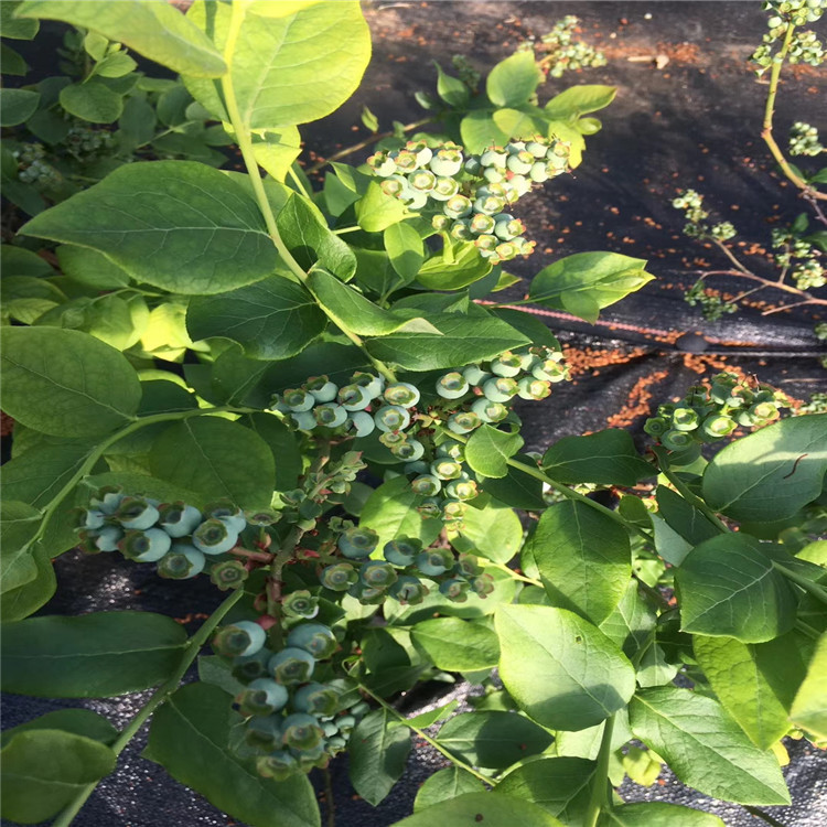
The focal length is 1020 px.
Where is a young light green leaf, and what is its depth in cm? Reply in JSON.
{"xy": [168, 226], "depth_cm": 22.9}
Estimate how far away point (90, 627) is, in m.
0.243
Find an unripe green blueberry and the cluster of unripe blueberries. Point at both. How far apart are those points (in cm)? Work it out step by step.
Unripe green blueberry: pixel (145, 545), depth ≈ 22.0 cm
Cluster of unripe blueberries: pixel (471, 189), depth ≈ 29.5 cm
Difference across the image ≈ 12.0 cm
Depth difference = 29.5 − 22.0 = 7.5 cm
Straight-line distance = √(difference across the image² + depth difference²) = √(12.0² + 7.5²) = 14.2 cm
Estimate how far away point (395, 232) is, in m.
0.291
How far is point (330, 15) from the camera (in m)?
0.238
